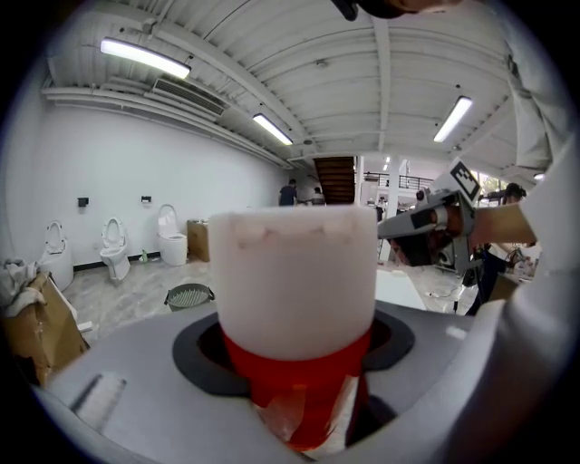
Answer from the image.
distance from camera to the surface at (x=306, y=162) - 429.3cm
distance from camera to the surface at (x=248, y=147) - 289.7cm
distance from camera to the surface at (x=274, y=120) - 233.6cm
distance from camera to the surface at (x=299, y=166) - 436.5cm
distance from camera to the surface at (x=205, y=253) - 202.9cm
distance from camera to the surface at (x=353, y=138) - 268.3cm
